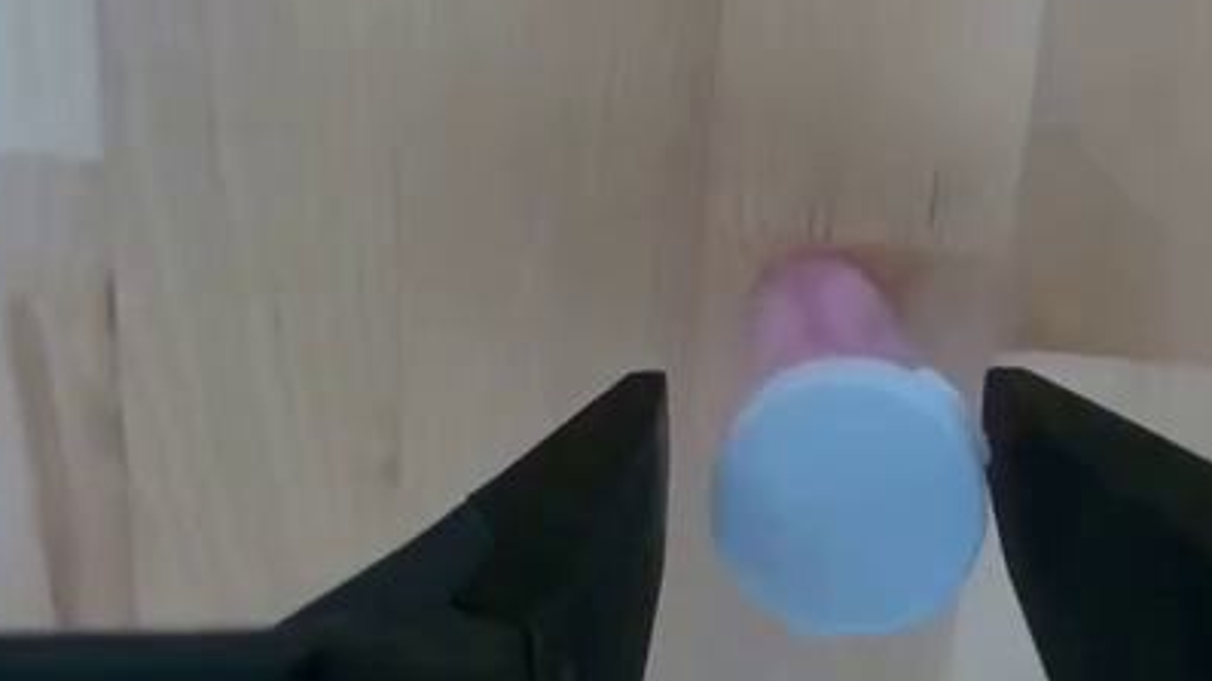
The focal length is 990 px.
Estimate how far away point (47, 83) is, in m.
0.154
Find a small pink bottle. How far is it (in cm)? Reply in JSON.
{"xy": [831, 484], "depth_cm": 9.6}
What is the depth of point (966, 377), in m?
0.159
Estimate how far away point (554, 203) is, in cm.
15.5
